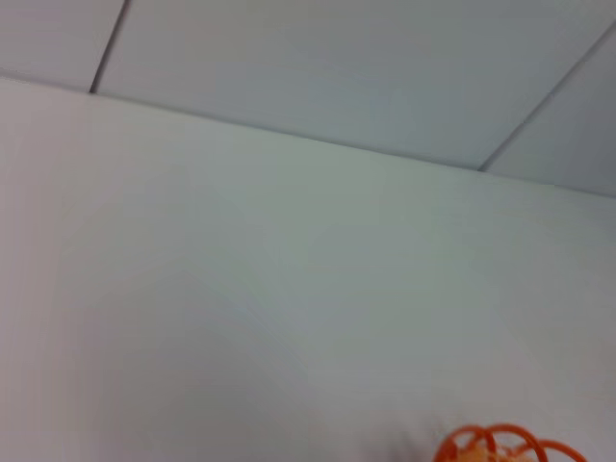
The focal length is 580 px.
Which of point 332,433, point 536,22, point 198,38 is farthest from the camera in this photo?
point 536,22

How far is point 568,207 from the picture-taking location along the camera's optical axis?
62.0 centimetres

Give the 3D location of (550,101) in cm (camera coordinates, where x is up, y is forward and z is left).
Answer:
(11.7, 52.1, -21.9)

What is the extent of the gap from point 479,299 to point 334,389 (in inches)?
6.44

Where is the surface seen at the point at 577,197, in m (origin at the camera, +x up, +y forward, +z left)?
(0.040, 0.660, -0.307)

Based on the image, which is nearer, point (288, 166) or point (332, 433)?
point (332, 433)

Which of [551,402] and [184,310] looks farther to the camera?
[551,402]

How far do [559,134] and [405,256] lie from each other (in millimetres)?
275

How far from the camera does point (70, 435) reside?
200 mm

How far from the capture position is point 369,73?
1.352 feet

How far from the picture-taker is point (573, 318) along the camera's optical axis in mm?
446

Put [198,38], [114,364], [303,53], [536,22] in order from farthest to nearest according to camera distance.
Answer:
[536,22] > [303,53] > [198,38] > [114,364]

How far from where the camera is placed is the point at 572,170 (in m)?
0.633

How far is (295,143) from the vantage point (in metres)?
0.422

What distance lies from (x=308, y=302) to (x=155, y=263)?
3.24 inches

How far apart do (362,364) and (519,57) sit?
29.6 centimetres

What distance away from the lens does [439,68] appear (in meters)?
0.435

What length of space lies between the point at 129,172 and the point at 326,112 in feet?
0.555

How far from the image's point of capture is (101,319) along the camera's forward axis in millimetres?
238

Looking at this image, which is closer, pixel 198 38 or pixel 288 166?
pixel 198 38

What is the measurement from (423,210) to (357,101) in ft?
0.318

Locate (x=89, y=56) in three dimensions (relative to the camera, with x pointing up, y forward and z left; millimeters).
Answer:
(99, 328, 117)

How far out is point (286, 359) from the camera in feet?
0.892
